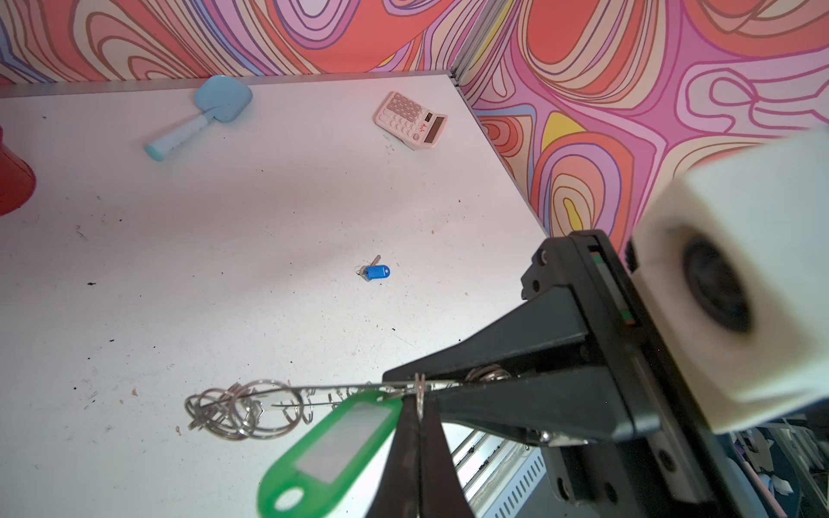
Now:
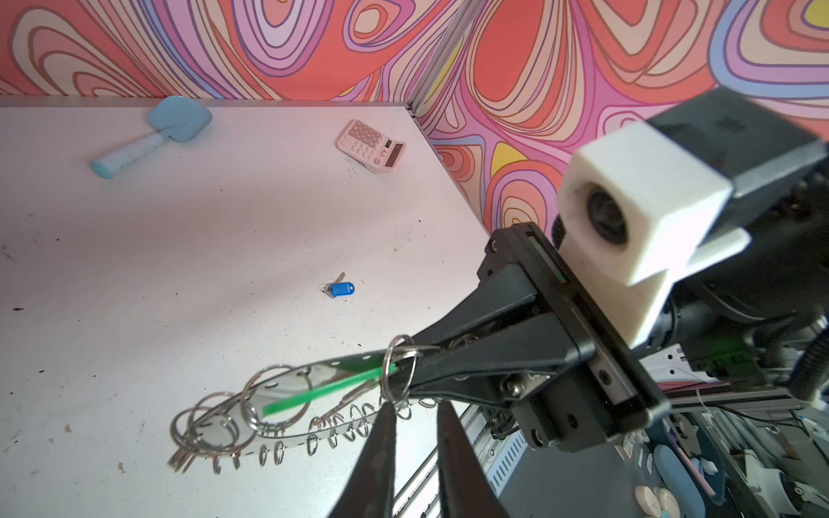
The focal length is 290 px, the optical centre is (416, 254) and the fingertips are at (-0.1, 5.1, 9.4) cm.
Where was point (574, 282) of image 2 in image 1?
[647, 326]
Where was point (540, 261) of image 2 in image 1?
[601, 288]
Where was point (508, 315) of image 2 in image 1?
[548, 352]
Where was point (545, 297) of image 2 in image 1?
[600, 343]
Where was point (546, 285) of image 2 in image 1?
[604, 326]
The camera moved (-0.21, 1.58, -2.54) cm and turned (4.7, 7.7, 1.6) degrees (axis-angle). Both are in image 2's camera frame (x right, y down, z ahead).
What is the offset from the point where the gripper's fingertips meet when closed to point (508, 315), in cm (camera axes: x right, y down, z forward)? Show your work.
In image 1: (548, 352)
Lens distortion: small
With the camera's turn undone = (548, 352) rotated by (-4.7, -7.7, -1.6) degrees = (509, 370)
Parallax in y = 370 - 315 = 55 px
Pixels from centre = 370 - 254 = 116 px
Depth = (focal length * move down - pixels from centre * move ahead) / parallax = (290 * 1.58 - 116 * (-2.54)) / 55 = (458.2 - (-294.64)) / 55 = 752.84 / 55 = 13.7 cm
Right of the camera ≈ 4.3 cm
Down from the camera ≈ 2.7 cm
Offset = (right, down, depth) - fingertips = (4.3, 2.7, 13.7) - (-0.1, 5.1, 9.4) = (4.4, -2.4, 4.3) cm
Would closing now pinch that exact spot? no
